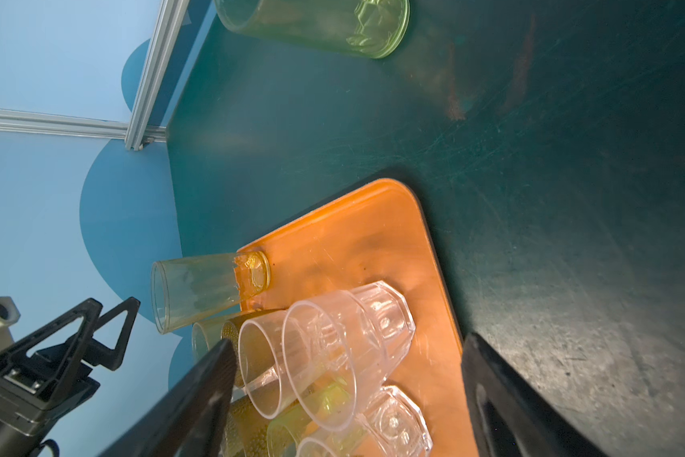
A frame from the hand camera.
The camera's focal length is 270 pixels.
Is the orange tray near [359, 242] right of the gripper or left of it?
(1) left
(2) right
2
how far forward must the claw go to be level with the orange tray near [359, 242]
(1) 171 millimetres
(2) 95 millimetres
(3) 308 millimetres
1
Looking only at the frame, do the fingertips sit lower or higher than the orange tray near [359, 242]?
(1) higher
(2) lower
2
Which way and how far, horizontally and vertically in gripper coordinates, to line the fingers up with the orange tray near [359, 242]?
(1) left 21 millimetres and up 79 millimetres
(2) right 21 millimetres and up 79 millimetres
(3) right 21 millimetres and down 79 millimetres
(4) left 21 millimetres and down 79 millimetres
3
